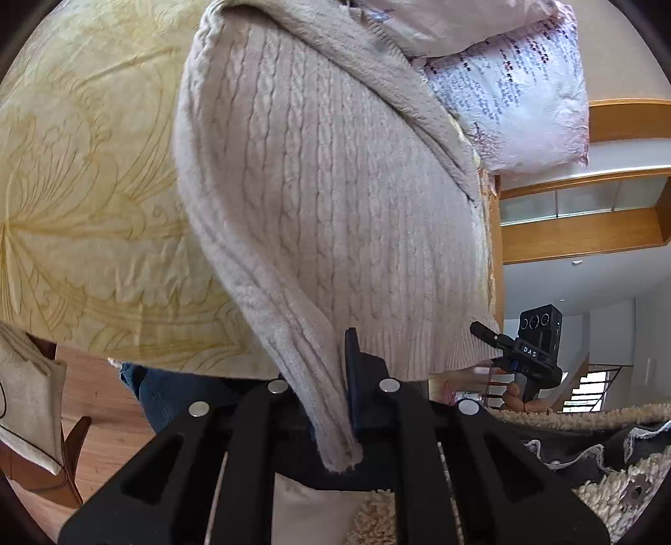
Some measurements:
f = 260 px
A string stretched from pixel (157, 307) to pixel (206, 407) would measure 5 cm.
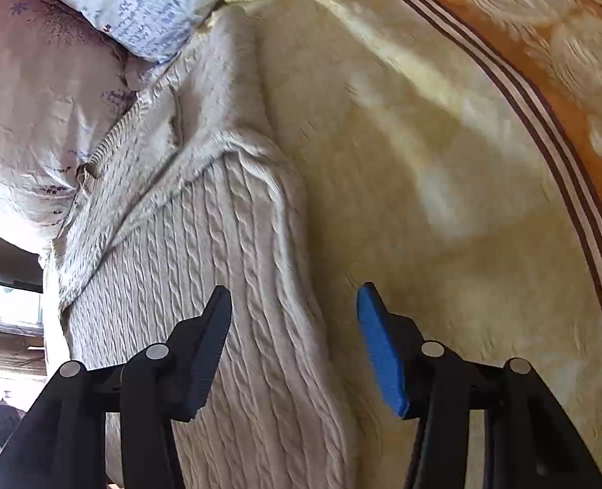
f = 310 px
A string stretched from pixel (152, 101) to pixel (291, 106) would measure 20 cm.
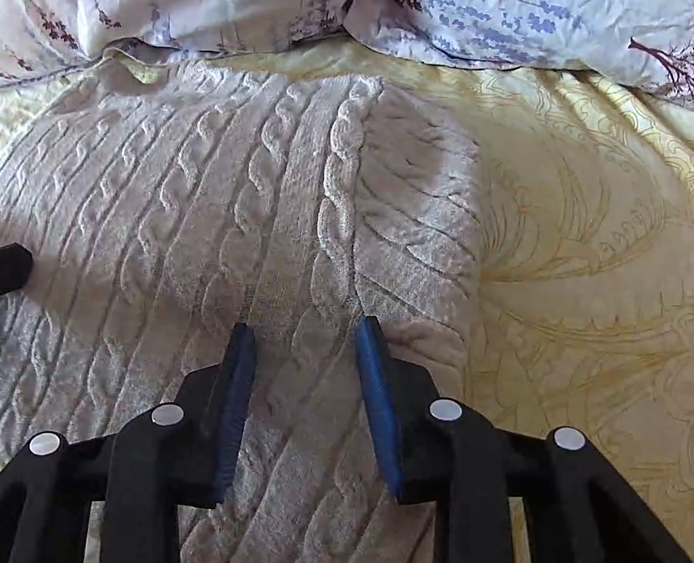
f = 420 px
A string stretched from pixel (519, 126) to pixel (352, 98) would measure 11 cm.
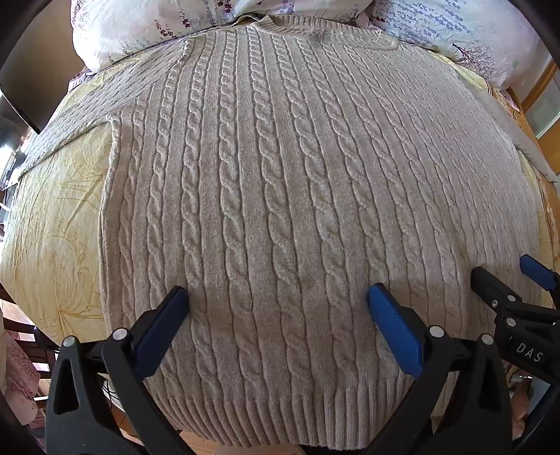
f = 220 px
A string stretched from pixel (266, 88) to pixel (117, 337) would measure 19 cm.
